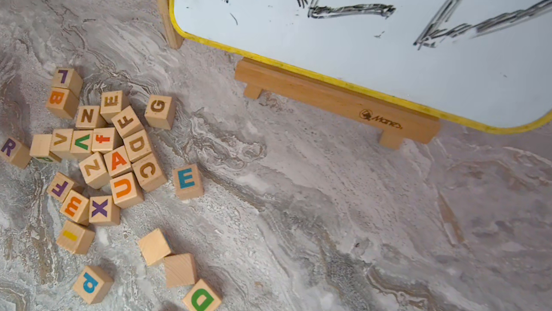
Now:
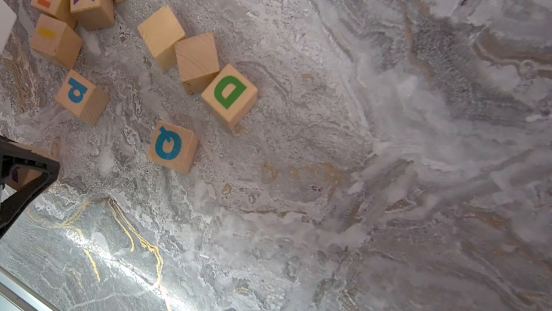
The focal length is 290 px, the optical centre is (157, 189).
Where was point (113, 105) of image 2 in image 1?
[116, 287]
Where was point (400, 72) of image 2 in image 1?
[321, 289]
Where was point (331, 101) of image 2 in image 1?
[276, 305]
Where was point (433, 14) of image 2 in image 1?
[338, 250]
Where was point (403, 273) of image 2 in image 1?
out of view
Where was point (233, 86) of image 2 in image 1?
[204, 297]
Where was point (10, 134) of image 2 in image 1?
[31, 301]
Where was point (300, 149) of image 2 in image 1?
out of view
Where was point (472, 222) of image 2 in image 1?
out of view
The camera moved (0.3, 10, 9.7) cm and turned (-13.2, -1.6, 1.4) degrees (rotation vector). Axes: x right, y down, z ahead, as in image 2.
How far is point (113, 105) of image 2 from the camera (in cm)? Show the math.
Same point in image 1: (116, 287)
Lens distortion: small, but non-square pixels can throw off triangulation
Estimated depth ~ 26.7 cm
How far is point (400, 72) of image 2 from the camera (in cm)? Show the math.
Same point in image 1: (321, 289)
Lens distortion: small, but non-square pixels can throw off triangulation
Estimated depth ~ 20.8 cm
